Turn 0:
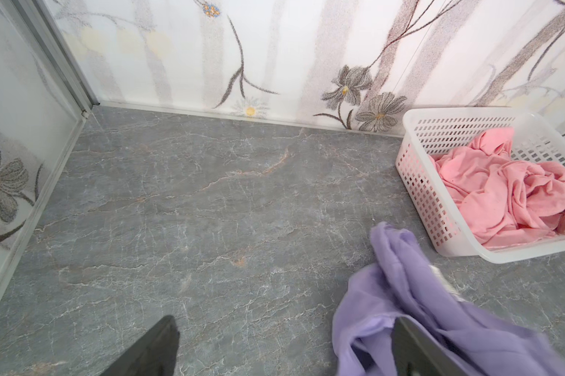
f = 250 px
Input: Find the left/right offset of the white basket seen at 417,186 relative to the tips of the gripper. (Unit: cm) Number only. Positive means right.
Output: 24.6
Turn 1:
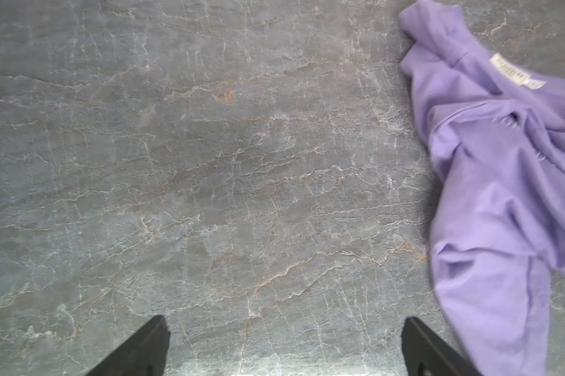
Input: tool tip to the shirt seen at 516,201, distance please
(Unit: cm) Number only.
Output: 28.5
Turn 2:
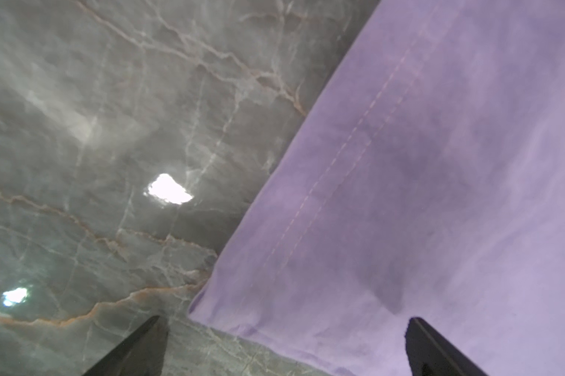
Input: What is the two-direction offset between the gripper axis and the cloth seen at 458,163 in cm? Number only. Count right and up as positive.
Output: [6.4, 5.5]
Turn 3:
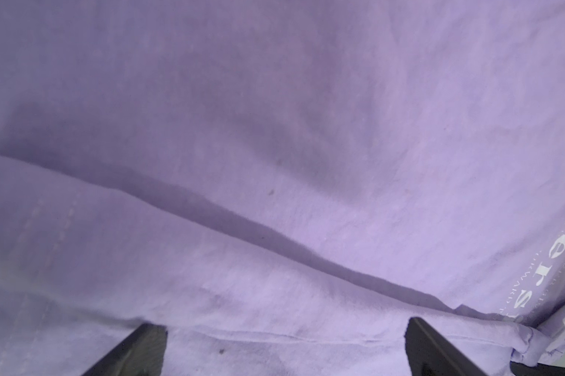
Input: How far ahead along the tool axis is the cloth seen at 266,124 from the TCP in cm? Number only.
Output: 3.2
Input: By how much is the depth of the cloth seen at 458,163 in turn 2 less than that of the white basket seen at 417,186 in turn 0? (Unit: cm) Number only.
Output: 36.0
